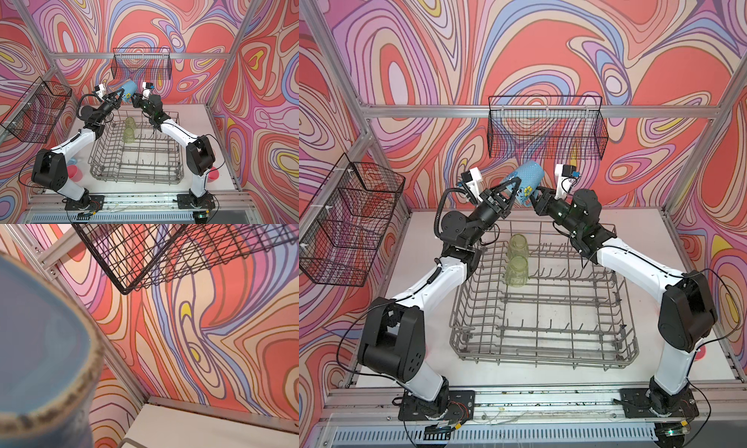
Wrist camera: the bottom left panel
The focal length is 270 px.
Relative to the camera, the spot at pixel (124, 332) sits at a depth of 0.679 m.
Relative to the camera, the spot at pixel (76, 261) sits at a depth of 0.590 m.
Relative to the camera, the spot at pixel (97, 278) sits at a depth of 0.593 m.
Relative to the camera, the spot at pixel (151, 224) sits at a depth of 0.422 m.
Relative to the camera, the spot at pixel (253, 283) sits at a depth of 0.405 m.
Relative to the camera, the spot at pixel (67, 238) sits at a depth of 0.490 m.
